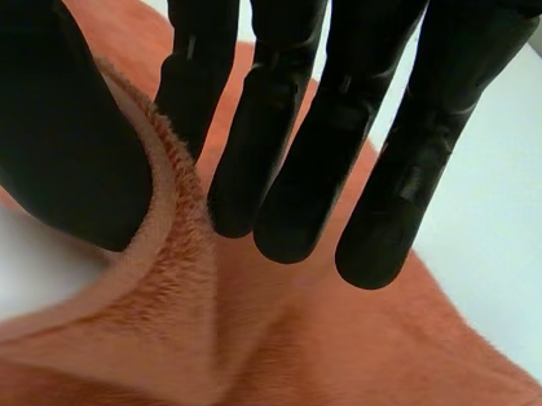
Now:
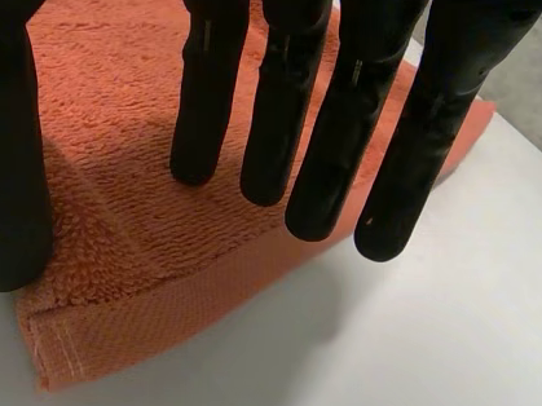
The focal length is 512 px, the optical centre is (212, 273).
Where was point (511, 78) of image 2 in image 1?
out of view
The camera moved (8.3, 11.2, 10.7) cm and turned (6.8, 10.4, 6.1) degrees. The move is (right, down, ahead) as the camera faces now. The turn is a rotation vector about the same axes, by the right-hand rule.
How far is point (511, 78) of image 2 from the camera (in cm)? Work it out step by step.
Same point in image 1: out of view, so can't triangulate
Depth ~ 51.9 cm
